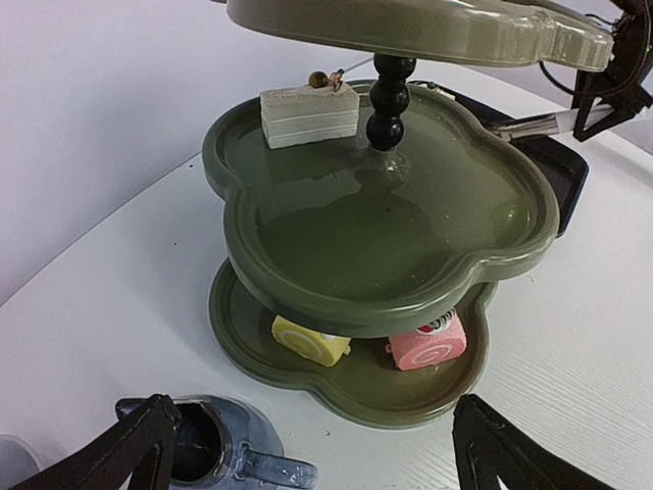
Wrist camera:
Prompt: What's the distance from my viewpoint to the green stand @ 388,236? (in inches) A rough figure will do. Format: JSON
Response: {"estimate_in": 7}

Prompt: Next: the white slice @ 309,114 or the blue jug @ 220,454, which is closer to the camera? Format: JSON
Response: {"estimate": "blue jug"}

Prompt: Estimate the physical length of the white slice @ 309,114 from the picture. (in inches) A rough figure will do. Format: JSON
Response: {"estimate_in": 3}

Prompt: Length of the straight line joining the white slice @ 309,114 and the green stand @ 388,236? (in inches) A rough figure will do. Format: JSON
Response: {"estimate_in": 4}

